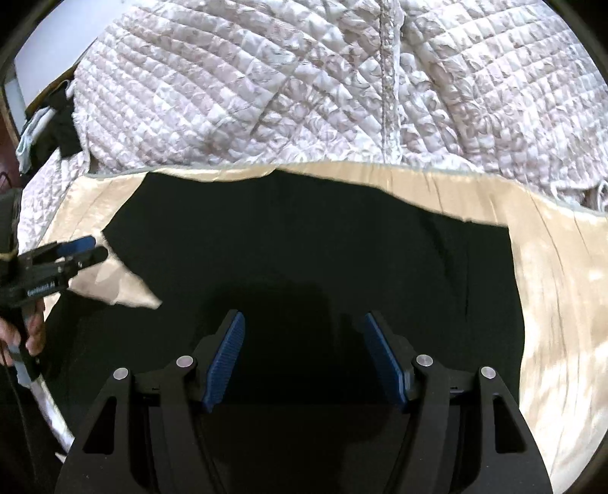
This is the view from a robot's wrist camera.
Is point (x=461, y=167) farther from the camera than point (x=500, y=311), or is it the other way around?
point (x=461, y=167)

depth of point (x=179, y=380)
Answer in inches. Digits only.
2.4

Which has the larger depth value, point (x=306, y=373) or point (x=172, y=279)?
point (x=172, y=279)

